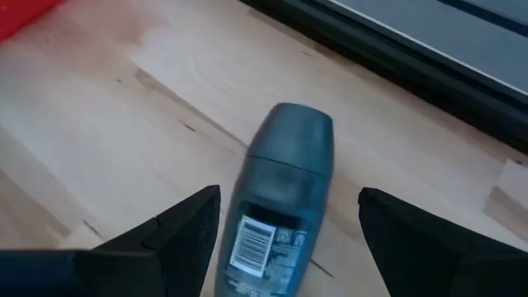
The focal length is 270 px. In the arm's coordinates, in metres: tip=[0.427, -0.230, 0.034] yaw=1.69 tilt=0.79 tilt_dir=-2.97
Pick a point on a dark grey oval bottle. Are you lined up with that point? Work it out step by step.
Dark grey oval bottle: at (280, 176)
Where the gripper would land if lowered straight down: (290, 198)
Offset right in the picture ≈ -0.004 m
Offset up in the picture ≈ 0.010 m
Picture right, in the arm's axes = (cos(yaw), sin(yaw)) = (cos(1.69), sin(1.69)) = (-0.119, 0.993)
Picture up, in the arm's axes = (-sin(yaw), cos(yaw)) = (-0.993, -0.119)
Move = offset right * picture right + offset up * picture up = -0.004 * (-0.119, 0.993) + 0.010 * (-0.993, -0.119) = (-0.009, -0.005) m
New position = tip + move = (0.427, -0.230) + (-0.009, -0.005) = (0.418, -0.235) m
Distance to move = sqrt((-0.009)^2 + (-0.005)^2) = 0.010 m
Lined up (within 0.02 m)? 0.010 < 0.02, so yes
